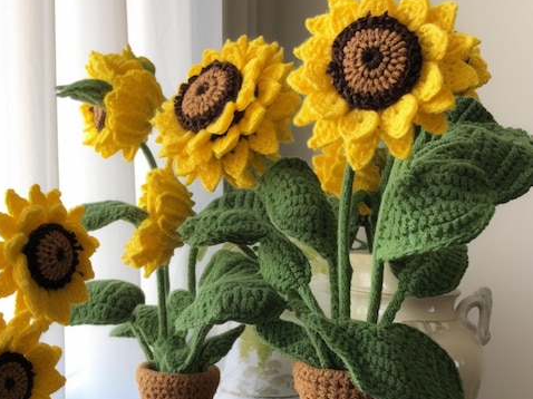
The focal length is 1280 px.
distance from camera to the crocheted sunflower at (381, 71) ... 82.6 cm.
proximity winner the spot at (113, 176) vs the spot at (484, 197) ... The spot at (484, 197).
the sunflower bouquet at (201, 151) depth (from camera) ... 91.4 cm.
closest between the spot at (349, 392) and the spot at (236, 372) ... The spot at (349, 392).
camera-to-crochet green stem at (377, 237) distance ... 90.0 cm.
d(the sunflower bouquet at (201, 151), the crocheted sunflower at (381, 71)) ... 15.1 cm.
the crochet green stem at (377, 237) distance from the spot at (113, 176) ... 39.6 cm.
